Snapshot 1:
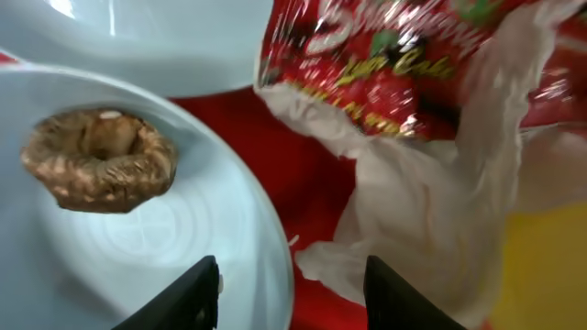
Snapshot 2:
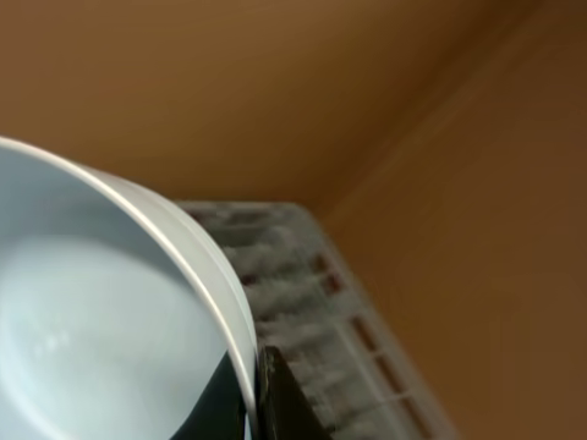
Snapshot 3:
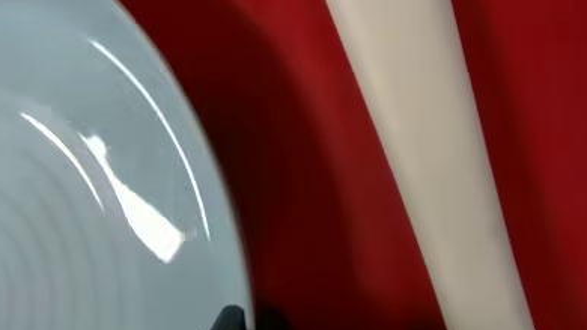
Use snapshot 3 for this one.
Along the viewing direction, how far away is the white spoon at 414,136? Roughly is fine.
0.09m.
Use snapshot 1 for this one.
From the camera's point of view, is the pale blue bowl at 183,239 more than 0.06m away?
Yes.
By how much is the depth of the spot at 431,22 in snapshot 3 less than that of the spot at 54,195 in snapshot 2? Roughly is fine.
0.03m.
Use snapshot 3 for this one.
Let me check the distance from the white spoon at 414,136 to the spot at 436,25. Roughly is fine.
0.02m.
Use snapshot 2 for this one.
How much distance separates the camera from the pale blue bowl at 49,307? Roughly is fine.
0.13m.
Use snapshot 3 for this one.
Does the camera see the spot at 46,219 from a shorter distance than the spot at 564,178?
No.
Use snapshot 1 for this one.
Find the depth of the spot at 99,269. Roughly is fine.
0.13m.
